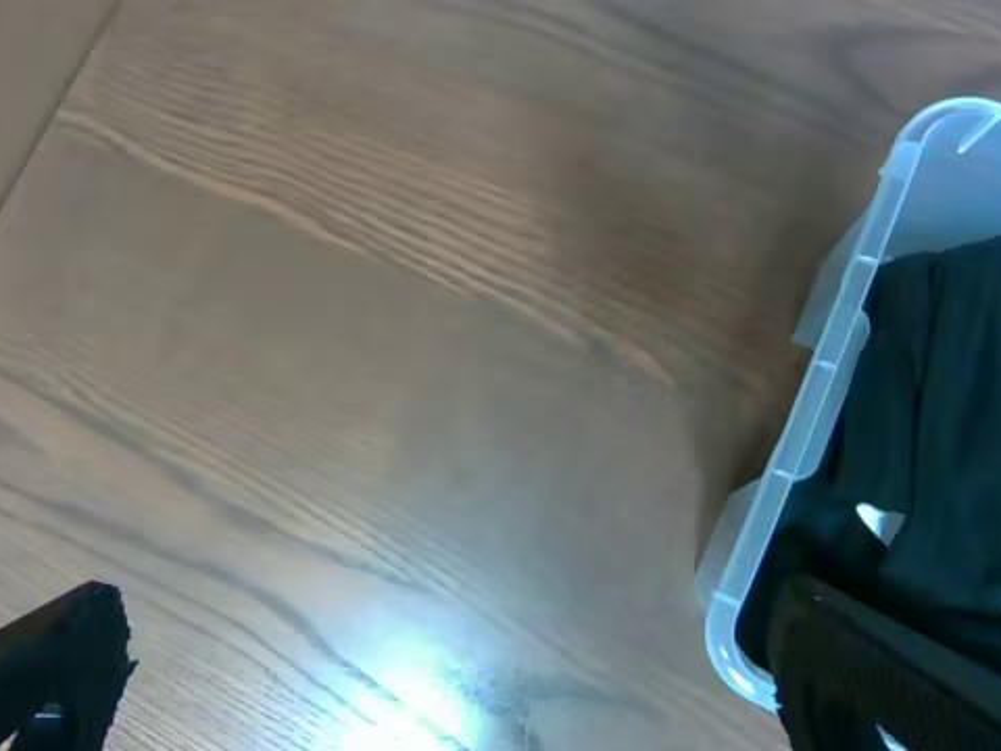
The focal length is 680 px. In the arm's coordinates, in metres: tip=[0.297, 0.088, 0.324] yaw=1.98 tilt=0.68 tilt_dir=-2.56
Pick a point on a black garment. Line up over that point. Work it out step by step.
Black garment: pixel (962, 445)
Where the gripper would land: (503, 542)
Error right in the image ~ 0.234 m
Error up in the image ~ 0.052 m
Image right, in the arm's axes = (cos(yaw), sin(yaw)) = (cos(1.98), sin(1.98)) = (-0.398, 0.917)
Image up, in the arm's axes = (-sin(yaw), cos(yaw)) = (-0.917, -0.398)
Move = error right * image right + error up * image up = 0.234 * (-0.398, 0.917) + 0.052 * (-0.917, -0.398) = (-0.141, 0.194) m
New position = tip + move = (0.297, 0.088) + (-0.141, 0.194) = (0.156, 0.282) m
Distance to move = sqrt((-0.141)**2 + 0.194**2) = 0.240 m
Lined up before moving (within 0.02 m)? 0.240 >= 0.02, so no
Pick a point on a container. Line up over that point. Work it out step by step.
Container: pixel (991, 165)
Where the gripper would land: (503, 542)
Error right in the image ~ 0.238 m
Error up in the image ~ 0.181 m
Image right, in the arm's axes = (cos(yaw), sin(yaw)) = (cos(1.98), sin(1.98)) = (-0.398, 0.917)
Image up, in the arm's axes = (-sin(yaw), cos(yaw)) = (-0.917, -0.398)
Move = error right * image right + error up * image up = 0.238 * (-0.398, 0.917) + 0.181 * (-0.917, -0.398) = (-0.261, 0.146) m
New position = tip + move = (0.297, 0.088) + (-0.261, 0.146) = (0.036, 0.234) m
Distance to move = sqrt((-0.261)**2 + 0.146**2) = 0.299 m
Lined up before moving (within 0.02 m)? 0.299 >= 0.02, so no
